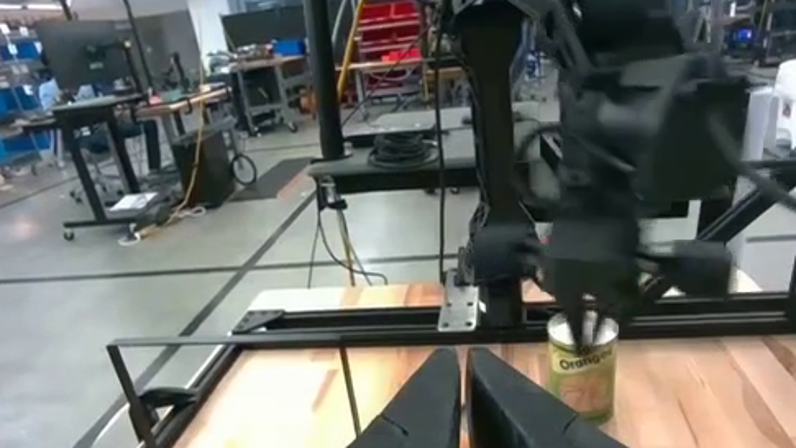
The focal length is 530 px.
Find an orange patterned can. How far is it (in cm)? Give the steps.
Pixel: (581, 378)
Opposite edges: (550, 366), (614, 366)
Apparent span = 614 - 550 = 64 px
Actual span ≈ 6.1 cm
Depth = focal length × actual span / apparent span = 530 × 6.1 / 64 = 50.5 cm
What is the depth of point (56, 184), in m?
5.16
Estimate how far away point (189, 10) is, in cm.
478.7
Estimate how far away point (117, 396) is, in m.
2.11
